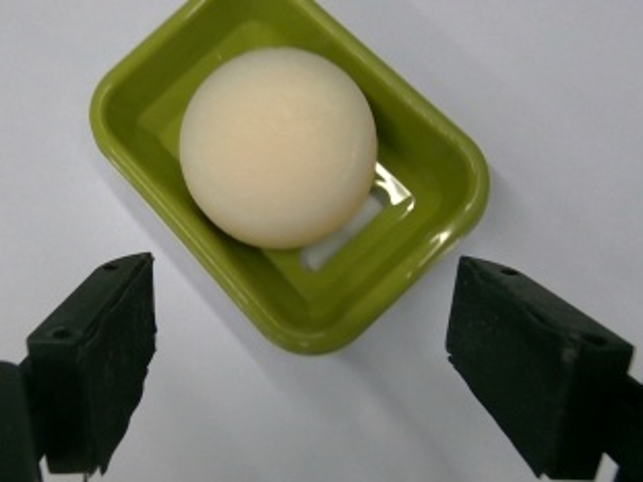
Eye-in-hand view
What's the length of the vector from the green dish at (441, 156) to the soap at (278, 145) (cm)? Approx. 5.9 centimeters.
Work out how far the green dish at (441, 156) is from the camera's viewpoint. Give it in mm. Approx. 155 millimeters.
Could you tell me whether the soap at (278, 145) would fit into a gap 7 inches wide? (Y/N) Y.
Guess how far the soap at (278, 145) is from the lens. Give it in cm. Approx. 14.1 centimeters.
